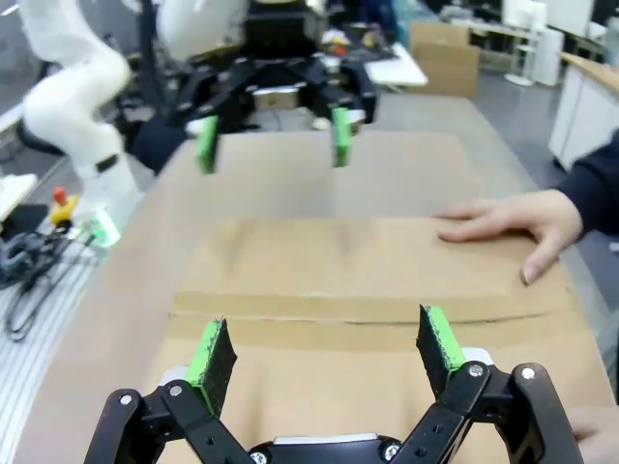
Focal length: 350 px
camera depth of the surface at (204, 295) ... 276 millimetres
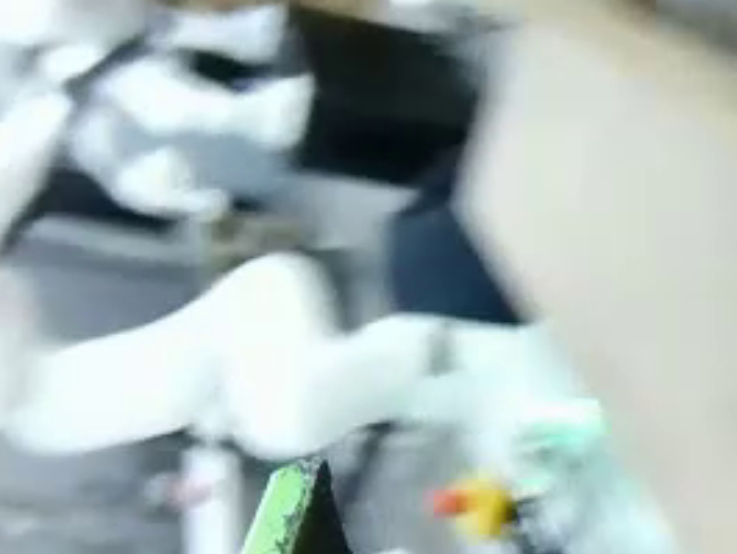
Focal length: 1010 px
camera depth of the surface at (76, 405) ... 1193 millimetres
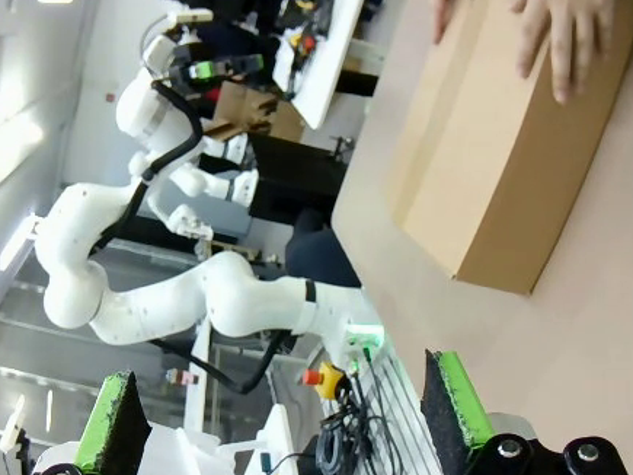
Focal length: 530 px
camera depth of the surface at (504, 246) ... 505 millimetres
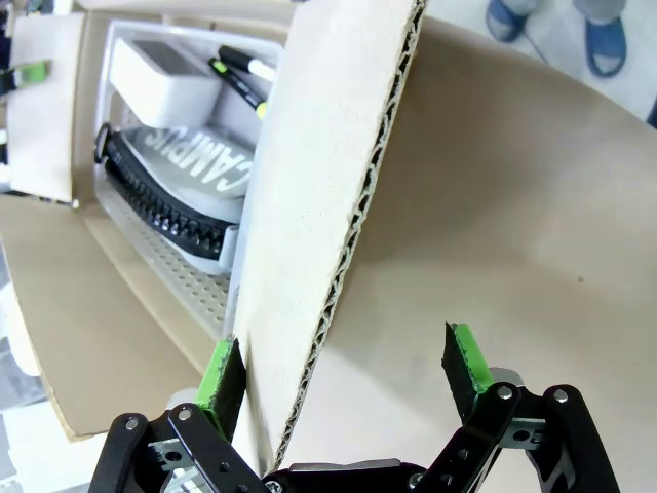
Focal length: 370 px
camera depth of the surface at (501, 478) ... 231 millimetres
